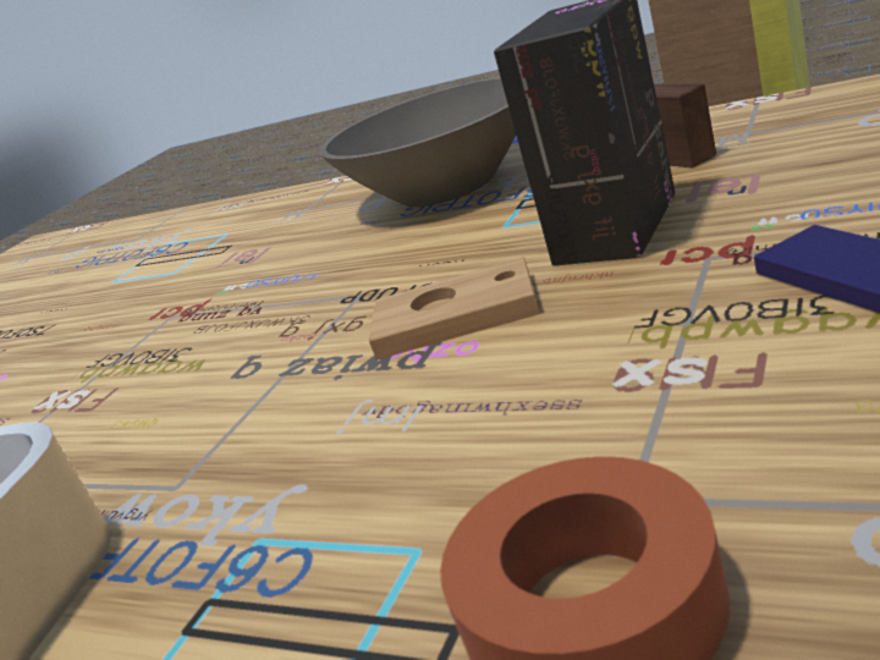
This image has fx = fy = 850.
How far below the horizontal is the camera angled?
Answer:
25°.
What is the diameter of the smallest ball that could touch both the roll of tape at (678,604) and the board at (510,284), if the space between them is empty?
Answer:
4.8 in.
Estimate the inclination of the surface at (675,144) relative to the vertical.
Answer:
0°.
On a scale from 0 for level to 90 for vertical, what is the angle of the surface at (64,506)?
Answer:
90°.
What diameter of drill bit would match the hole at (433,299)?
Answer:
0.8 in.
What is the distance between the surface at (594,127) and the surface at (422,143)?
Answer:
5.4 in.
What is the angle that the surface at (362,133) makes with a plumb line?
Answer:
29°.
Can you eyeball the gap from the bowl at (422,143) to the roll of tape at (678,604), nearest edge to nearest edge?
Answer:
10.5 in.
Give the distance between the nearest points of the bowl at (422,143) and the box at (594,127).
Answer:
2.5 in.
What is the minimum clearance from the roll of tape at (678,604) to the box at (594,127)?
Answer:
6.1 in.
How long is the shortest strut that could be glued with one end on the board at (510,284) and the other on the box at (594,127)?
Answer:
0.4 in.
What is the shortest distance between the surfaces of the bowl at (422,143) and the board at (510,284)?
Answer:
4.2 in.
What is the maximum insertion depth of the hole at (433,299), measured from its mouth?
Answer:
0.2 in.
